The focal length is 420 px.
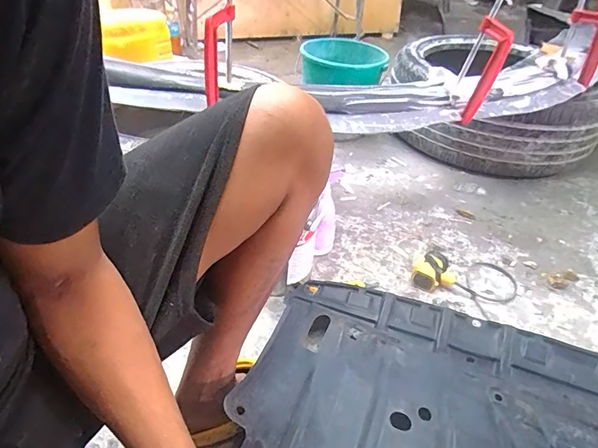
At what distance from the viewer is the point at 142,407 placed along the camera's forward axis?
0.34 m

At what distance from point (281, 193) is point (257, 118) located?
75 millimetres

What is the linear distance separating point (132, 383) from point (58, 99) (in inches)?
9.25

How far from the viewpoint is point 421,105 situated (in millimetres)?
886

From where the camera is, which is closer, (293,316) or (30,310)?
(30,310)

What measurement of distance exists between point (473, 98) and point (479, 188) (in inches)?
16.60

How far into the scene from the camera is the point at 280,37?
2.17m

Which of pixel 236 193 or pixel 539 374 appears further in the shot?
pixel 539 374

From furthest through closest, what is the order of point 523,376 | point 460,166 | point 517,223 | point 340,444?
point 460,166 > point 517,223 > point 523,376 > point 340,444

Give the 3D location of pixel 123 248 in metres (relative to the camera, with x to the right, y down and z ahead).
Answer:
(-0.166, 0.023, 0.388)

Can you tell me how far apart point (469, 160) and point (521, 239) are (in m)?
0.32

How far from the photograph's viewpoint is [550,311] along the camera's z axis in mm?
887

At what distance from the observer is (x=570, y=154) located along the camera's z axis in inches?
49.51

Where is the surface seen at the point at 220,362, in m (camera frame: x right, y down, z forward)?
(-0.102, 0.179, 0.534)

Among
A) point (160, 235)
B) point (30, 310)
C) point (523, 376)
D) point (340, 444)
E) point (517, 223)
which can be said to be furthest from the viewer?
point (517, 223)

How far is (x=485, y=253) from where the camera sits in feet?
3.32

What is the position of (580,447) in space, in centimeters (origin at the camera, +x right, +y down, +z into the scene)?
(41.3, 33.0, 62.9)

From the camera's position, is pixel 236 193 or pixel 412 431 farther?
pixel 412 431

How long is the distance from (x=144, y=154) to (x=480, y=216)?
0.97 metres

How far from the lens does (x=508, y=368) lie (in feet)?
2.42

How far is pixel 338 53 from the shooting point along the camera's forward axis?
1.41m

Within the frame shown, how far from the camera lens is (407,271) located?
3.071 feet

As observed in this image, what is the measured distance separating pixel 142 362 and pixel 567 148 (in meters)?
1.31
